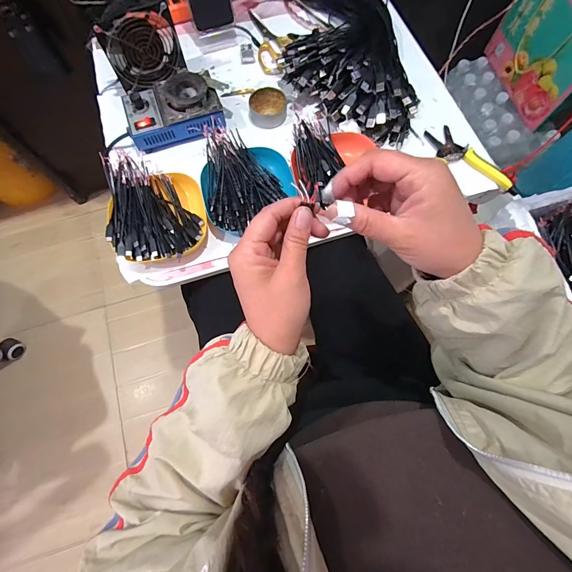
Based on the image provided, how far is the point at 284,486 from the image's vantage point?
0.787ft

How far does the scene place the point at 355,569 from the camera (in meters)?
0.182

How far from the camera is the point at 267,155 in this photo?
1.655ft

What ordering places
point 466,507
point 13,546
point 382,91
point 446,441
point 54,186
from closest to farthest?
1. point 466,507
2. point 446,441
3. point 382,91
4. point 13,546
5. point 54,186

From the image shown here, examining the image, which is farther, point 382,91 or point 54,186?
point 54,186

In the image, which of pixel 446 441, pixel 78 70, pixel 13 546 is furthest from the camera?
pixel 13 546

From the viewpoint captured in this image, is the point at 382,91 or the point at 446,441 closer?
the point at 446,441

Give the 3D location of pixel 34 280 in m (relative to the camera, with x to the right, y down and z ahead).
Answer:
(-0.799, -0.017, 1.019)

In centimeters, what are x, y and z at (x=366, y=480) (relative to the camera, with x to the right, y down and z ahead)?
(5.8, 14.0, 23.2)

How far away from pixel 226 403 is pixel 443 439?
168mm

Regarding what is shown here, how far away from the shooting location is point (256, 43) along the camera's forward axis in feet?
2.003

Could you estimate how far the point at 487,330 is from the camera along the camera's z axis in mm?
247

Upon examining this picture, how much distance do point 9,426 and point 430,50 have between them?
1.562 metres

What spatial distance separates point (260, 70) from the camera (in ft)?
1.947

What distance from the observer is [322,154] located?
487mm

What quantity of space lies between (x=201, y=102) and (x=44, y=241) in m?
0.870

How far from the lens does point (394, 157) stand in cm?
22.6

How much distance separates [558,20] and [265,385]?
3.557ft

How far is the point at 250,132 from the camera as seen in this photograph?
54.9 centimetres

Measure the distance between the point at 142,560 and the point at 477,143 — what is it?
26.56 inches

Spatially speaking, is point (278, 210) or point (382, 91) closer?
point (278, 210)

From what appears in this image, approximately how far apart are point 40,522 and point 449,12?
5.298ft

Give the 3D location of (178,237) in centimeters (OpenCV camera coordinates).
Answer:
(-15.1, -6.8, 45.0)
